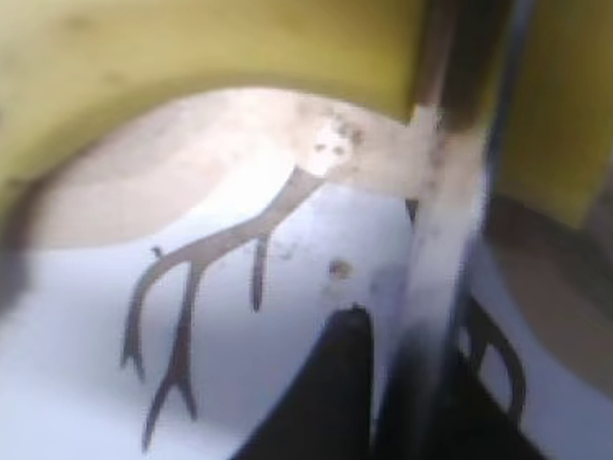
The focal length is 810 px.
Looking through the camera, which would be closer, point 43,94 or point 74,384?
point 43,94

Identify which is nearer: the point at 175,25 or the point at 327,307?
the point at 175,25

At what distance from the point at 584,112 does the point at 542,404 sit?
6.2 cm

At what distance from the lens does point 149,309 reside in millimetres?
140

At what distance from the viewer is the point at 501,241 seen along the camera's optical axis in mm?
129

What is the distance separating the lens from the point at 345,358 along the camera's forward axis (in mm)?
102

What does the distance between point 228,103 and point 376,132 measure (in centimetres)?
2.4

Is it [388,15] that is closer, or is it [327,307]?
[388,15]

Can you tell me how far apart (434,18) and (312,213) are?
0.045 metres

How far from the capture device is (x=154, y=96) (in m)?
0.108

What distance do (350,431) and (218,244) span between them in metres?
0.055

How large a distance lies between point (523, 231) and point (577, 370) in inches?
0.99

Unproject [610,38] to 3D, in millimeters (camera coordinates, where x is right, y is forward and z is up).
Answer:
(34, 86, 21)

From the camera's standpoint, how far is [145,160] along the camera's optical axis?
0.437 ft

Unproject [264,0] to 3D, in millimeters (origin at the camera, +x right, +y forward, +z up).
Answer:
(-5, 96, 28)

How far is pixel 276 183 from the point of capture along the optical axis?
132mm

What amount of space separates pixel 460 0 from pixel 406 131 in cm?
3.2

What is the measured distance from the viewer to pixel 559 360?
133 mm

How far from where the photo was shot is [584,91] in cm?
8.9

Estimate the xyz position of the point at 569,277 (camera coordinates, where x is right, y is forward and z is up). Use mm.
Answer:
(42, 129, -8)

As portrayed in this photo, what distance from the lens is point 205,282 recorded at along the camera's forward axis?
138 millimetres
